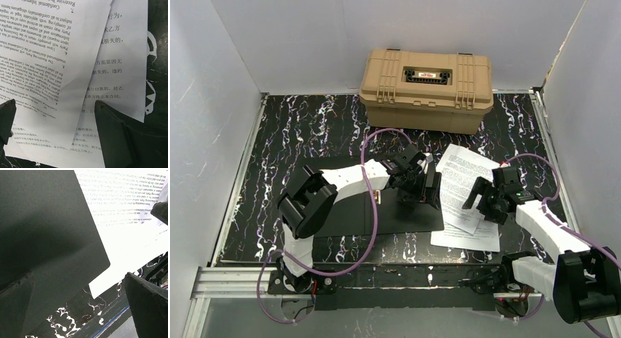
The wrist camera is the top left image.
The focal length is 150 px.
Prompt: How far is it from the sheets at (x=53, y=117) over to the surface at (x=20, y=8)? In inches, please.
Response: about 5 in

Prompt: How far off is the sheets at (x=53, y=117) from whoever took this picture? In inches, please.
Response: about 7 in

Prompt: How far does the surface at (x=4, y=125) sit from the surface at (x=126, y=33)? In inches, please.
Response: about 5 in

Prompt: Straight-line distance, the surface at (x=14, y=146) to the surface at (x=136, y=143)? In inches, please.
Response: about 8 in

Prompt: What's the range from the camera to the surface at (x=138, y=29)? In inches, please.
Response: about 5 in

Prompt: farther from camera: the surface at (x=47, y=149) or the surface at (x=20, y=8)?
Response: the surface at (x=47, y=149)

